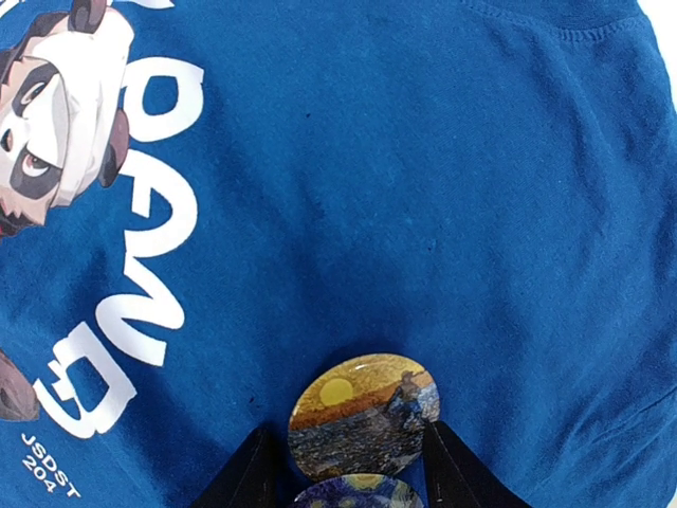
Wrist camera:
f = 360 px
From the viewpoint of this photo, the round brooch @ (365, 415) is 89 mm away.
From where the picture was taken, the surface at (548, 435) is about 94 mm away.
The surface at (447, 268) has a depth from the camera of 95 mm.
